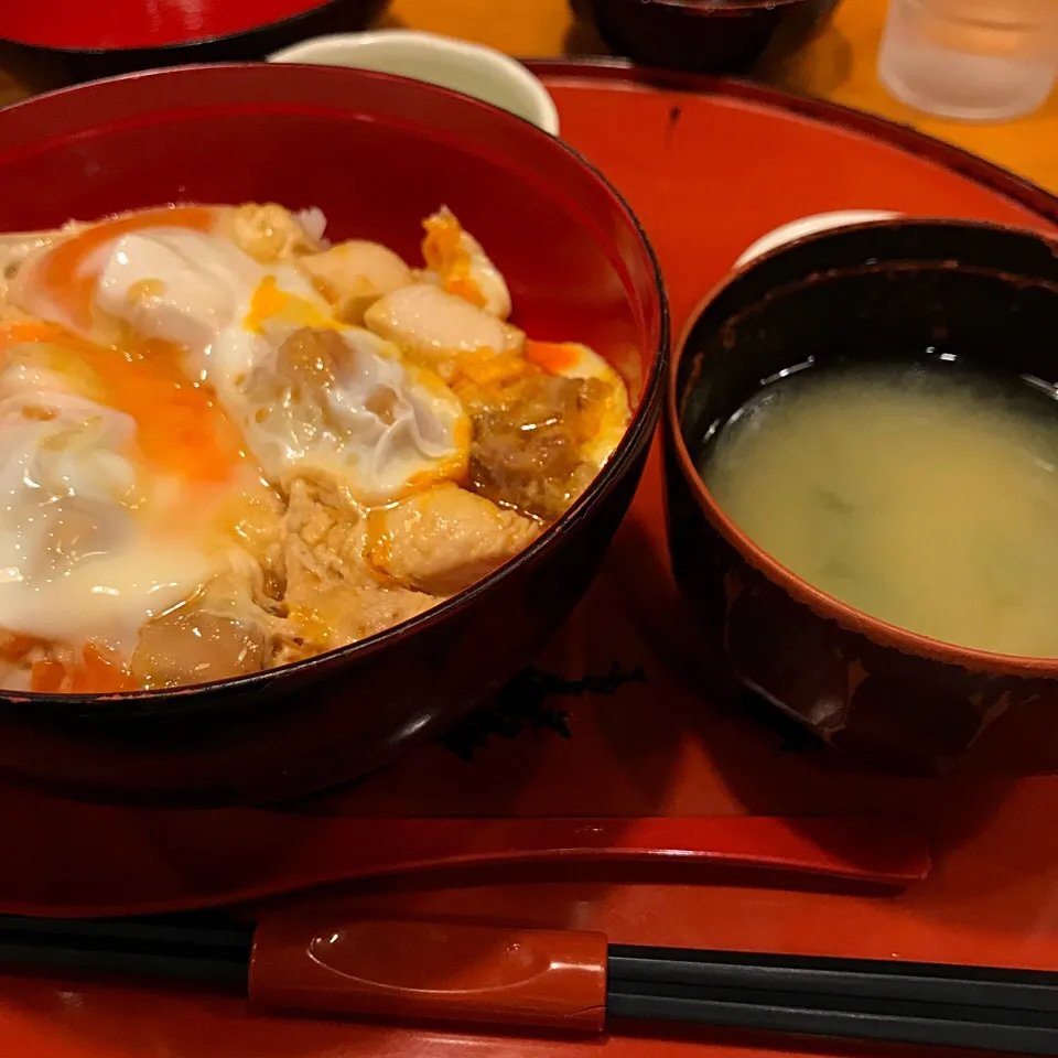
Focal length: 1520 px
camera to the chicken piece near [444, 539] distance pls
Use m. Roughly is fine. Approx. 0.32 m.
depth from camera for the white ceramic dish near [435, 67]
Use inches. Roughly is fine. Approx. 18 in.
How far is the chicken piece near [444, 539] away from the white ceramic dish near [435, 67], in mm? Approx. 188 mm.
